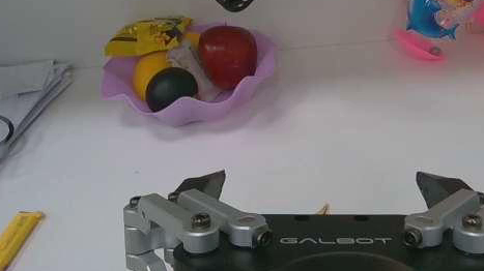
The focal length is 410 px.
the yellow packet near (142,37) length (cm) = 9
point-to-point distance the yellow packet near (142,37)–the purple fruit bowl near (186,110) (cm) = 14
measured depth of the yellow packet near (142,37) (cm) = 52
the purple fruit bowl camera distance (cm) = 45
